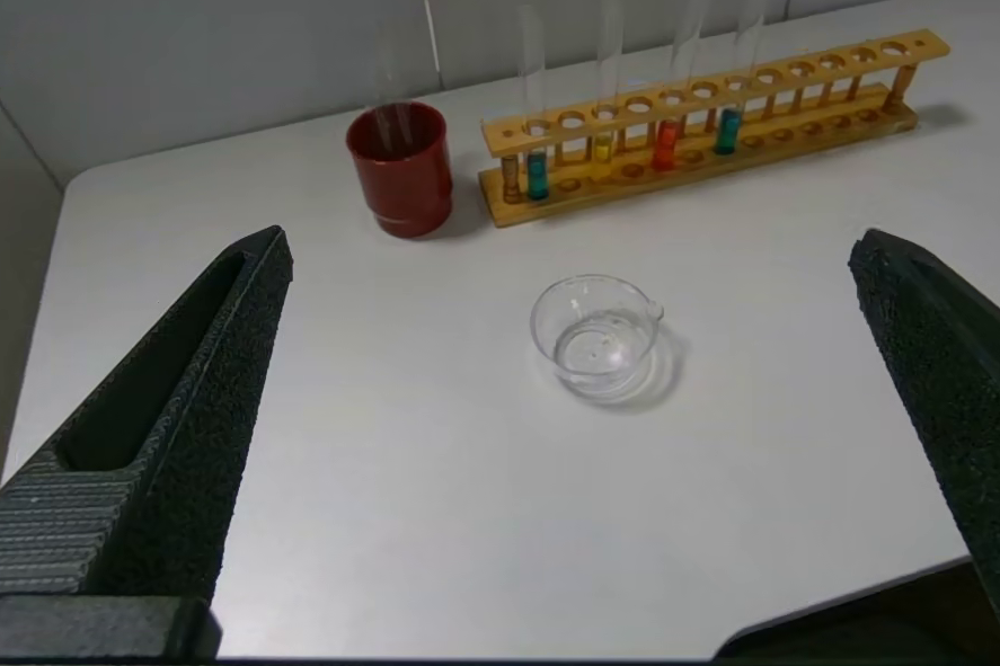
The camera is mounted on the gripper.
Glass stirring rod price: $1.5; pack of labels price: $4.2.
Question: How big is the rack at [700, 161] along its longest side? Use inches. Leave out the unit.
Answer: 15.7

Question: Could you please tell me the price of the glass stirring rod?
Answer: The glass stirring rod costs $1.5.

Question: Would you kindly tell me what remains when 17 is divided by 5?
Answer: The remainder is 2 when 17 is divided by 5.

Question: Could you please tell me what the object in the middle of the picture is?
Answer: It is a small, clear dish with a spout on its rim.

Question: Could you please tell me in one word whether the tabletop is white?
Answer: Yes

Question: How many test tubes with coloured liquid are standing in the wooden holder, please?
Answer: There are four test tubes with coloured liquid in the wooden holder.

